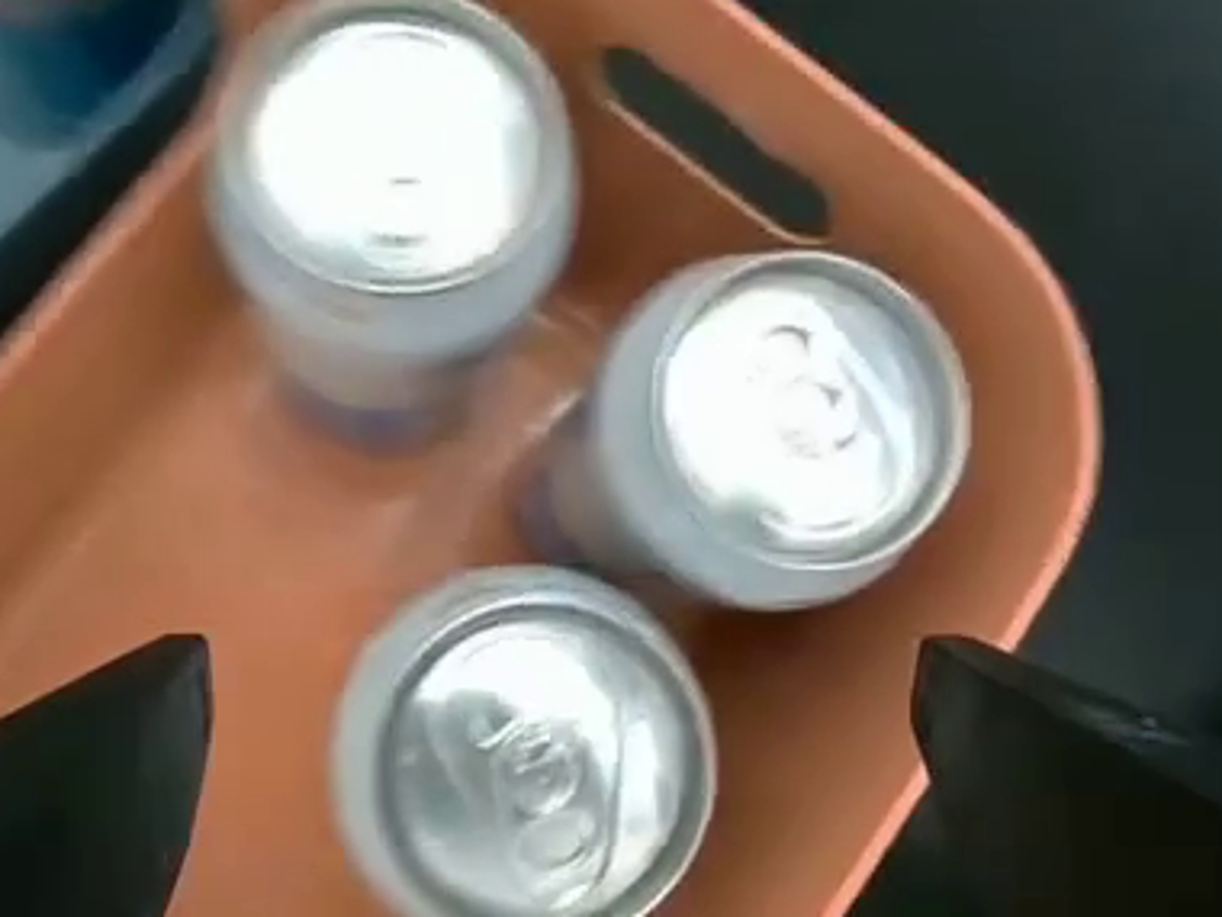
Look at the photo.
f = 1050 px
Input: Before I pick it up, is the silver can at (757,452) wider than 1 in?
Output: yes
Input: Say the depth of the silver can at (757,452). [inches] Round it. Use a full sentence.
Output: As far as I can tell, the silver can at (757,452) is 7 in from the camera.
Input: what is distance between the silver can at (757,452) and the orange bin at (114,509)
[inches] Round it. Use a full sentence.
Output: The silver can at (757,452) and the orange bin at (114,509) are 7 in apart.
